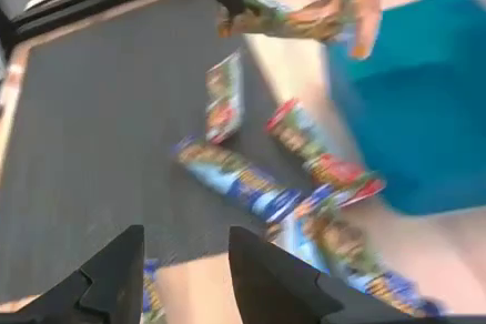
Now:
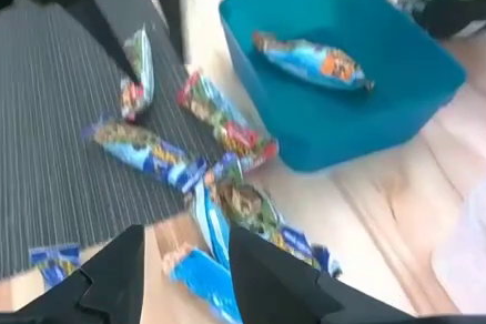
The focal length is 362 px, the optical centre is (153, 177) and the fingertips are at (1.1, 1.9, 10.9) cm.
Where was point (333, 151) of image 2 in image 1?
[446, 195]
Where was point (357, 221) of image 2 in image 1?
[473, 277]
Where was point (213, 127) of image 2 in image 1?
[307, 157]
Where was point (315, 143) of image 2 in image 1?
[425, 185]
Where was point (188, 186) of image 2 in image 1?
[276, 216]
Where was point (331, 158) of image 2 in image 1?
[444, 203]
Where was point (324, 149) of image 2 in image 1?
[436, 192]
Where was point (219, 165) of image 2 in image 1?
[313, 198]
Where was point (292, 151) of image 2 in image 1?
[397, 191]
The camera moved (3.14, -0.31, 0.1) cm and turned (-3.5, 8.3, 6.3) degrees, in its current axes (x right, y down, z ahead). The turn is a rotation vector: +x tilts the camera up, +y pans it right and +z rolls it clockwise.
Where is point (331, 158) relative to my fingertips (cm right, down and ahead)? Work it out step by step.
Same point in image 1: (444, 203)
Lens distortion: small, but there's too little parallax to triangulate reliably
Depth by eye ≈ 28.8 cm
Right of the camera ≈ 14.3 cm
Down from the camera ≈ -1.6 cm
From the fingertips = (right, down, depth) - fingertips = (14.3, -1.6, 28.8) - (1.1, 1.9, 10.9) = (13.2, -3.5, 17.9) cm
Between the fingers? no
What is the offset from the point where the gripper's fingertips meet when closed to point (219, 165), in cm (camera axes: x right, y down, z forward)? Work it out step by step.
Same point in image 1: (313, 198)
Lens distortion: small
Corrected for the turn = (313, 198) rotated by (3.5, -8.3, -6.3) degrees = (254, 161)
Disparity in x = 254 - 219 = 35 px
Pixels from centre = 254 - 153 = 101 px
Depth = (focal length · move right - pixels from centre · move ahead) / disparity = (362 · 3.14 - 101 · 0.1) / 35 = (1136.68 - 10.1) / 35 = 1126.58 / 35 = 32.2 cm
Right of the camera = (x - centre x) · depth / focal length = (219 - 153) · 32.2 / 362 = 5.9 cm
Down from the camera = (y - centre y) · depth / focal length = (165 - 177) · 32.2 / 362 = -1.1 cm
From the fingertips = (right, down, depth) - fingertips = (5.9, -1.1, 32.2) - (1.1, 1.9, 10.9) = (4.8, -3.0, 21.3) cm
Between the fingers? no
